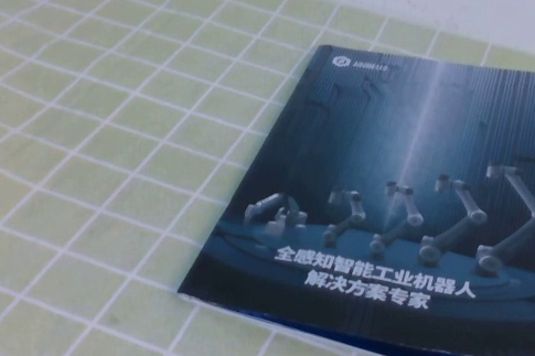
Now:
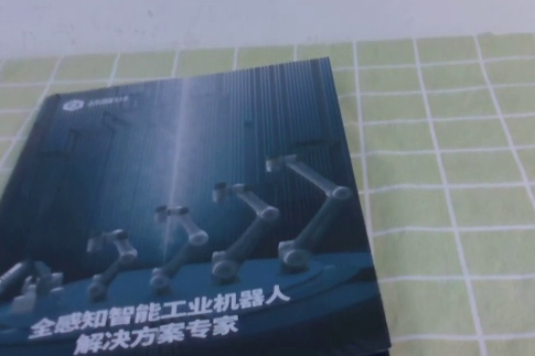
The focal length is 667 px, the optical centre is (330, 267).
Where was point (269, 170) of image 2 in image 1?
[489, 175]
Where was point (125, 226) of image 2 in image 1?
[361, 190]
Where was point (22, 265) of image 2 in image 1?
[279, 196]
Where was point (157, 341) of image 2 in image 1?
[365, 294]
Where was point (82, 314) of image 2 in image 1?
[315, 253]
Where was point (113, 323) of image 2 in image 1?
[336, 268]
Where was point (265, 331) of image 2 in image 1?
[446, 320]
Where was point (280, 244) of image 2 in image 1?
[480, 246]
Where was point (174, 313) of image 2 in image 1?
[382, 277]
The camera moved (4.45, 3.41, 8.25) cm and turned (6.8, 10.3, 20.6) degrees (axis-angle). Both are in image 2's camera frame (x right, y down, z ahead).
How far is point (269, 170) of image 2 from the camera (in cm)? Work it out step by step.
Match in image 1: (489, 175)
Lens distortion: small
Corrected for the turn = (489, 175) rotated by (-6.8, -10.3, -20.6) degrees = (340, 227)
Disparity in x = 340 - 269 = 71 px
Pixels from centre = 340 - 330 = 10 px
Depth = (focal length · move right - pixels from centre · move ahead) / disparity = (667 · 4.45 - 10 · 8.25) / 71 = (2968.15 - 82.5) / 71 = 2885.65 / 71 = 40.6 cm
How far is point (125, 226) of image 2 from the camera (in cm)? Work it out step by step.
Match in image 1: (361, 190)
Lens distortion: small
Corrected for the turn = (361, 190) rotated by (-6.8, -10.3, -20.6) degrees = (228, 283)
Disparity in x = 228 - 125 = 103 px
Pixels from centre = 228 - 330 = -102 px
Depth = (focal length · move right - pixels from centre · move ahead) / disparity = (667 · 4.45 - (-102) · 8.25) / 103 = (2968.15 - (-841.5)) / 103 = 3809.65 / 103 = 37.0 cm
